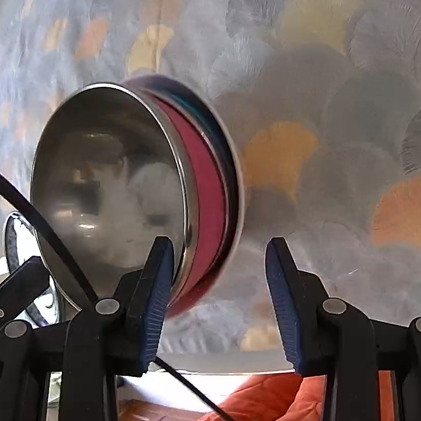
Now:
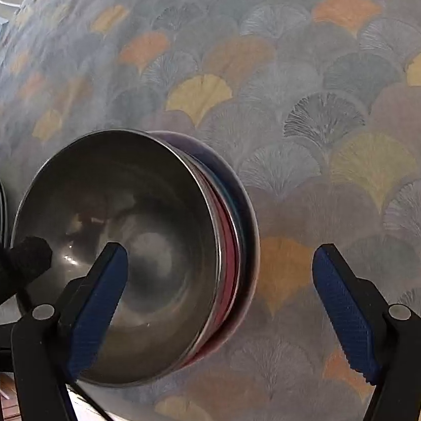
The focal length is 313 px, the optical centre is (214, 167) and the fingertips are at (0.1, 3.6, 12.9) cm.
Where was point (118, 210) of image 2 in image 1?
[112, 157]
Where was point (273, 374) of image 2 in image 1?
[325, 261]
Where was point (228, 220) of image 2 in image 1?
[194, 129]
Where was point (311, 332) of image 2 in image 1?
[338, 202]
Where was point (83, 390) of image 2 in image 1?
[165, 362]
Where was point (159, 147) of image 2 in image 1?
[112, 91]
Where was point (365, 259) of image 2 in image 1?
[351, 106]
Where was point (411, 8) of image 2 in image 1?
out of view
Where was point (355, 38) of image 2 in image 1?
out of view
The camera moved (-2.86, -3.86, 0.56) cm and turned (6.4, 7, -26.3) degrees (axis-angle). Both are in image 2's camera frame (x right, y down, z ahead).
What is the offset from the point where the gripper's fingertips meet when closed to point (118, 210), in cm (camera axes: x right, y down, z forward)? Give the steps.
Same point in image 1: (112, 157)
Lens distortion: small
Corrected for the turn = (112, 157) rotated by (-6.4, -7, 26.3) degrees = (78, 136)
Disparity in y = 136 - 210 = -74 px
Pixels from centre = 136 - 167 = -31 px
Depth = (focal length × move down - pixels from centre × move ahead) / disparity = (313 × (-3.86) - (-31) × 0.56) / (-74) = (-1208.18 - (-17.36)) / (-74) = -1190.82 / (-74) = 16.1 cm
Right of the camera ≈ -5.1 cm
Down from the camera ≈ 2.3 cm
Offset = (right, down, depth) - fingertips = (-5.1, 2.3, 16.1) - (0.1, 3.6, 12.9) = (-5.2, -1.3, 3.2) cm
Between the fingers? no
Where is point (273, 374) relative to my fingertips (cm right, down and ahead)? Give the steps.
Same point in image 1: (325, 261)
Lens distortion: too large to triangulate
Estimated depth ≈ 17.2 cm
Right of the camera ≈ 3.9 cm
Down from the camera ≈ 13.7 cm
Offset = (right, down, depth) - fingertips = (3.9, 13.7, 17.2) - (0.1, 3.6, 12.9) = (3.8, 10.1, 4.3) cm
Between the fingers? no
